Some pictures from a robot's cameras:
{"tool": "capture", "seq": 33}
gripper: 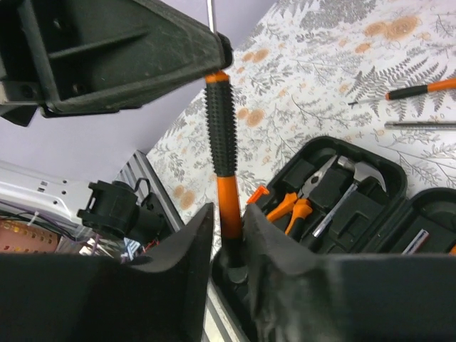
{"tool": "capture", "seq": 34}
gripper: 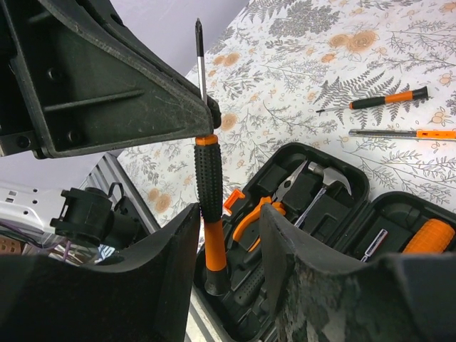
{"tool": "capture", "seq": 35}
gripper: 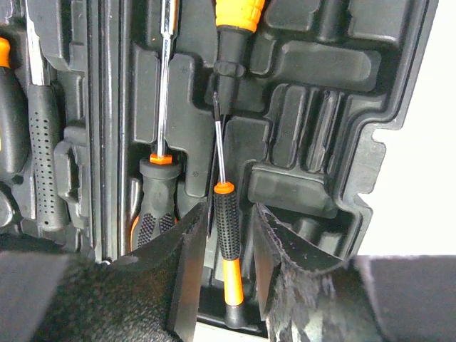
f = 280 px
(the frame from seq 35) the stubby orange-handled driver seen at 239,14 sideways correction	right by 0.004 m
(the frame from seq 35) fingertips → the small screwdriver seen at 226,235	0.018 m
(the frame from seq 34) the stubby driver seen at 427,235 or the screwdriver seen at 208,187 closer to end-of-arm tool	the screwdriver
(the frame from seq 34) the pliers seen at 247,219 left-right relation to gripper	right
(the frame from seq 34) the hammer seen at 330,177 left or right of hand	right
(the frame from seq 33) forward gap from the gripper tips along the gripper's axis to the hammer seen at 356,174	0.128 m
